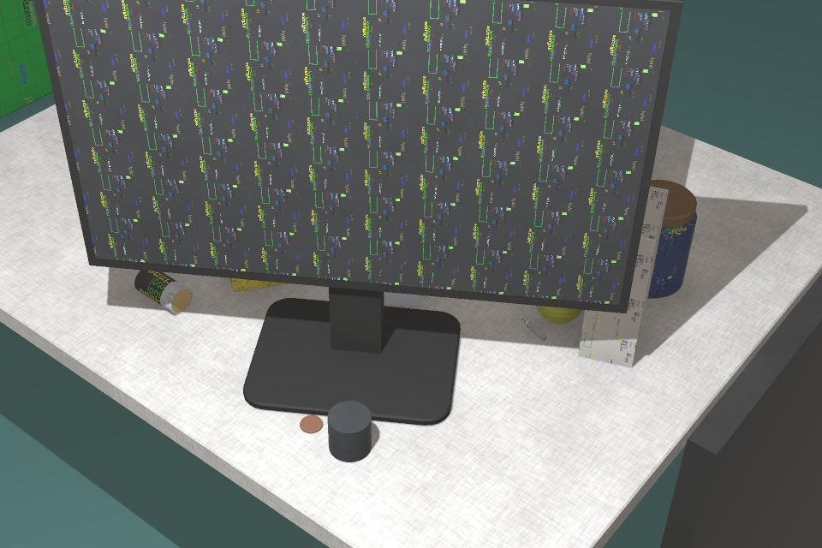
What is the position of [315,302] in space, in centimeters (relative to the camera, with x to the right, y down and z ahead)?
(-10.9, 3.3, 133.9)

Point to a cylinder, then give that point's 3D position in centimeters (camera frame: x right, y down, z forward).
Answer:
(349, 431), at (-6.0, 15.3, 114.5)

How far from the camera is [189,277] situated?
1384 millimetres

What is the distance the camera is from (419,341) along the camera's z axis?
129.3 centimetres

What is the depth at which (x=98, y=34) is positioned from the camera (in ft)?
3.438

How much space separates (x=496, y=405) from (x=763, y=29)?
2259 mm

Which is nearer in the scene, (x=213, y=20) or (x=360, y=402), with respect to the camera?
(x=213, y=20)

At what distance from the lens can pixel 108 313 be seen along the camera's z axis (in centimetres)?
133.4

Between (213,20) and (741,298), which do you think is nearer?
(213,20)

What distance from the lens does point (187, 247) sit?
119.7cm

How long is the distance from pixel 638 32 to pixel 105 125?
50.0 cm

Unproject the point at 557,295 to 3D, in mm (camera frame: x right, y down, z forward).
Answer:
(148, 22, 1181)

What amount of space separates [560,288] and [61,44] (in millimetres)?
528

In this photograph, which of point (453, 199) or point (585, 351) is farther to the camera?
point (585, 351)

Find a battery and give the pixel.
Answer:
(163, 290)

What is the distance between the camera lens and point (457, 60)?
40.23 inches

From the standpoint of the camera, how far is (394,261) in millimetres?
1177

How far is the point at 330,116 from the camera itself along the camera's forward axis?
107.5cm

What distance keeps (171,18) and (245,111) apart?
0.355 feet
